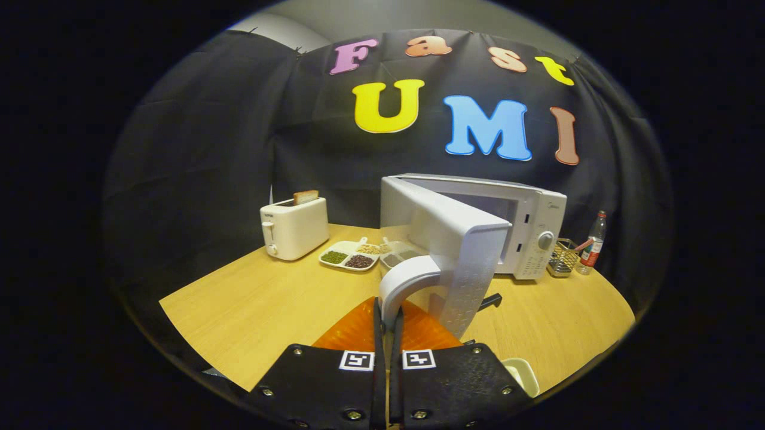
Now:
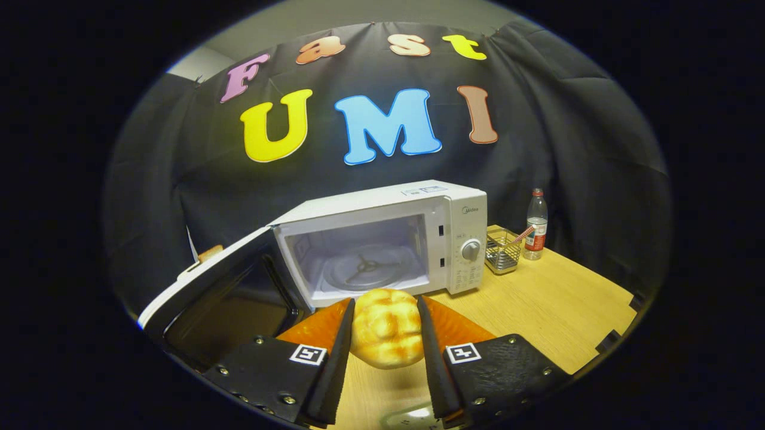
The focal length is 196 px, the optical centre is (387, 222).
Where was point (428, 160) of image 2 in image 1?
[517, 166]
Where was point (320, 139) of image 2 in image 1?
[426, 125]
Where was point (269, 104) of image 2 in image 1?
[382, 84]
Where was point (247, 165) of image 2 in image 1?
[354, 132]
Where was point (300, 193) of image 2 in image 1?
[400, 166]
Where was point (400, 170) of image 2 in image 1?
[493, 169]
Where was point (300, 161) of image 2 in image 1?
[404, 140]
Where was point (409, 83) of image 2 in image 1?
[508, 95]
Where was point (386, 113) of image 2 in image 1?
[488, 117]
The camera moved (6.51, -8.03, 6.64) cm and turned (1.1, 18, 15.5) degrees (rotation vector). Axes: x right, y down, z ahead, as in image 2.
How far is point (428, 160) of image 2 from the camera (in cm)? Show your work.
In image 1: (517, 166)
Lens distortion: too large to triangulate
Estimated depth ≈ 64.2 cm
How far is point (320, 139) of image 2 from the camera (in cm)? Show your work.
In image 1: (426, 125)
Lens distortion: too large to triangulate
Estimated depth ≈ 59.2 cm
